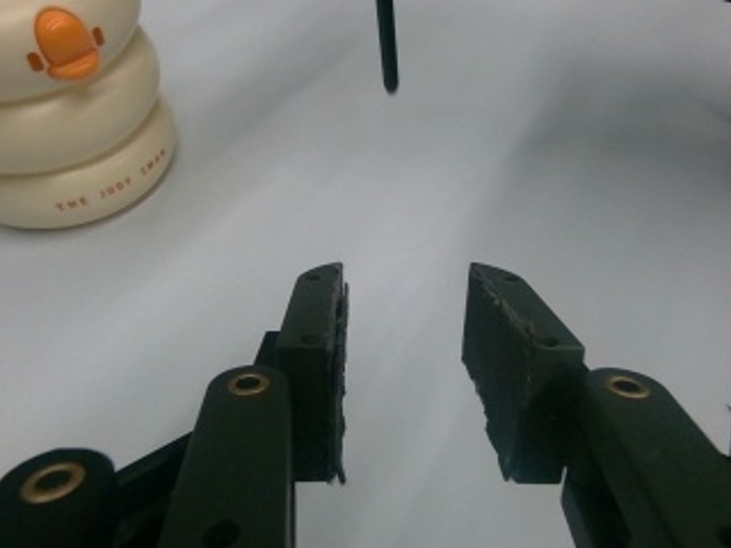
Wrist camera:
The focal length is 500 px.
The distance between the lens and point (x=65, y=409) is 18 centimeters.
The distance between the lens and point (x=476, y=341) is 10 centimeters.
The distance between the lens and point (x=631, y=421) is 6 centimeters.
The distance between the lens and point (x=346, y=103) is 30 centimeters.
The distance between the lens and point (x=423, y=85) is 31 centimeters.
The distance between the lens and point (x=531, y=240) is 25 centimeters.
